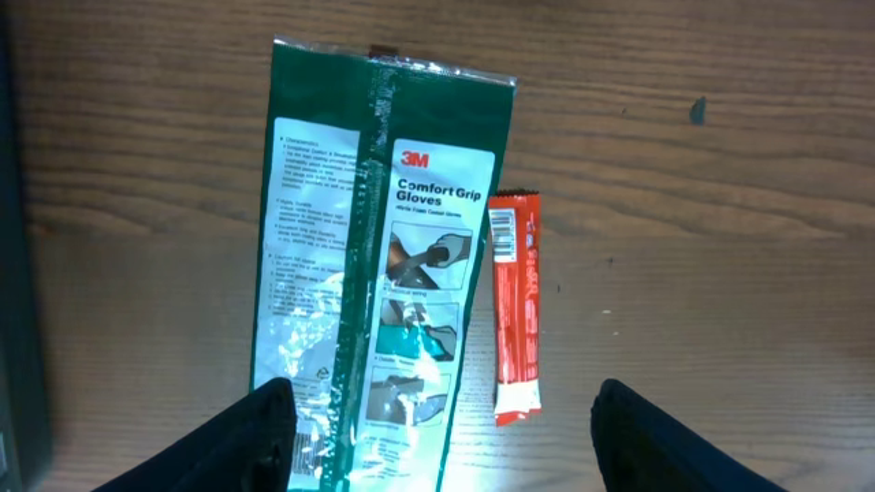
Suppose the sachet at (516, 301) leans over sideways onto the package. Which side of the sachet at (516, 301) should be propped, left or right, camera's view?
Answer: left
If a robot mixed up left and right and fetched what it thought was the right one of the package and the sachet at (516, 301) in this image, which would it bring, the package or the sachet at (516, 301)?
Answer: the package
